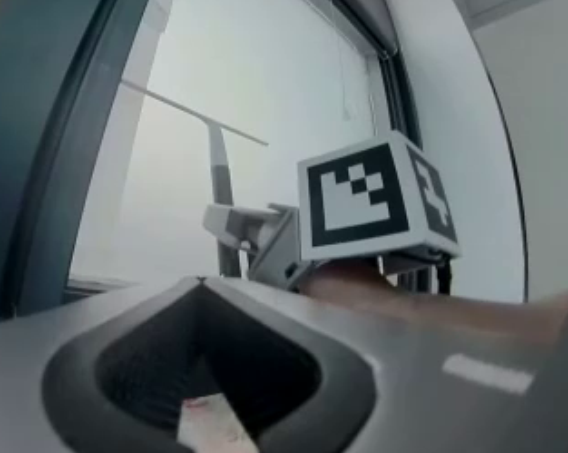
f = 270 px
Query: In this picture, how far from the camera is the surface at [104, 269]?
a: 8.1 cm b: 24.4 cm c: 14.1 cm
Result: b: 24.4 cm
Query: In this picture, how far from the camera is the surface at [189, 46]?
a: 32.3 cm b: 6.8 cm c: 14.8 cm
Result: a: 32.3 cm
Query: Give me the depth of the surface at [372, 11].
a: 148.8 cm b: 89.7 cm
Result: b: 89.7 cm
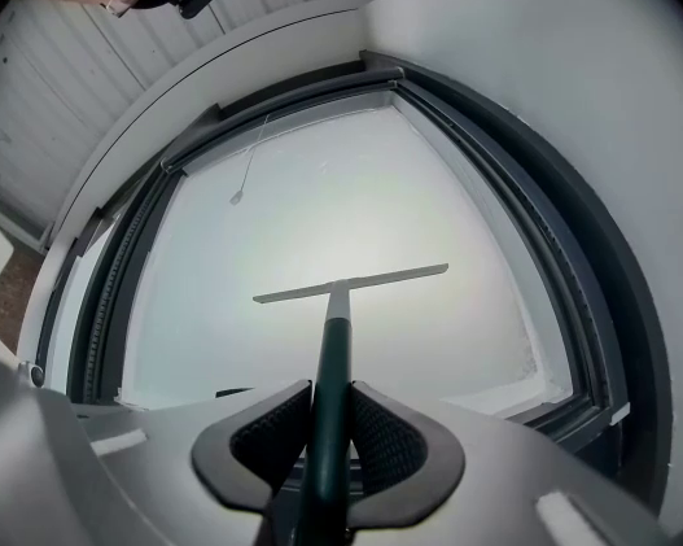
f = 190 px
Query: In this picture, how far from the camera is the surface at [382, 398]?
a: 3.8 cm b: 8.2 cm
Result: b: 8.2 cm
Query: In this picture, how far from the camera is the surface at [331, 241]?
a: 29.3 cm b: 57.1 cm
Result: a: 29.3 cm
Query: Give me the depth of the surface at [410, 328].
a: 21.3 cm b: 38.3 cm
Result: a: 21.3 cm
